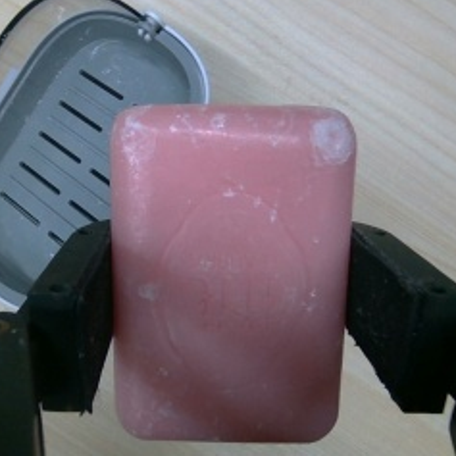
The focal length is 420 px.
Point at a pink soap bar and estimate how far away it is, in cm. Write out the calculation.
Pixel: (233, 174)
Edge pixels: (114, 274), (345, 274)
Size in the image = 345 - 114 = 231 px
Physical size ≈ 4.7 cm
Depth = focal length * physical size / size in the image = 420 * 4.7 / 231 = 8.5 cm
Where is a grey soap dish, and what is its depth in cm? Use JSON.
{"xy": [85, 58], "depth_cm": 18.8}
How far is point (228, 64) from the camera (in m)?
0.210
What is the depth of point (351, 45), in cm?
20.8
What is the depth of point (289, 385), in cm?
8.5
